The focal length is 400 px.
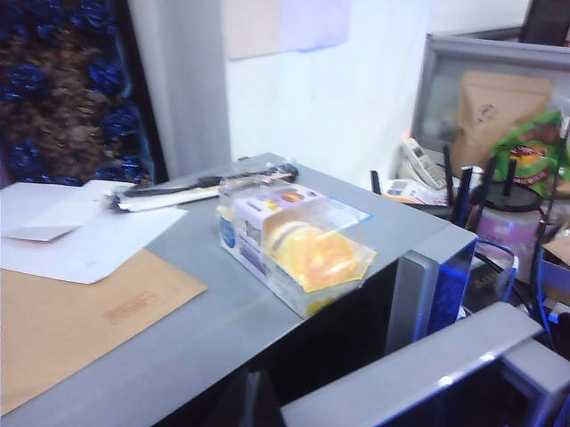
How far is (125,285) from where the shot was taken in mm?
316

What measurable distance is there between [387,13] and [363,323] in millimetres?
719

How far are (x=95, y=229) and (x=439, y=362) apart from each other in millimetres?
343

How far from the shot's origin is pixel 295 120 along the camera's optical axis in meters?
0.77

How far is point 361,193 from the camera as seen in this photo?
475 mm

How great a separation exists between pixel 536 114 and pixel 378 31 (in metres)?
0.39

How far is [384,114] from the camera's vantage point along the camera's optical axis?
976 millimetres

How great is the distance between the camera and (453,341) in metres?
0.14

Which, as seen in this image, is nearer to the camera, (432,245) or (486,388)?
(486,388)

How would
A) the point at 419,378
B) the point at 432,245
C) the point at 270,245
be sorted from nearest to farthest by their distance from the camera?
the point at 419,378
the point at 270,245
the point at 432,245

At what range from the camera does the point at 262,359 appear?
267 millimetres

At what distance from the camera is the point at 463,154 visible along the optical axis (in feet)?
3.42

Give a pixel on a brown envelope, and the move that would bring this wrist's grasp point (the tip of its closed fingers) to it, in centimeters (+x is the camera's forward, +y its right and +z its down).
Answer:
(71, 321), offset (18.5, -14.3, 3.6)

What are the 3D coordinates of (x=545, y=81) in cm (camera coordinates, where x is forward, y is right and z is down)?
(87.5, 54.5, -28.7)

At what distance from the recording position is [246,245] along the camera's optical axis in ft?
1.04

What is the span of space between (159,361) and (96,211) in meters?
0.22

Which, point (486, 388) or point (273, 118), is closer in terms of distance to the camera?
point (486, 388)

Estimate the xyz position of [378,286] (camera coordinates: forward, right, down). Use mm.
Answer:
(366, 78, 66)
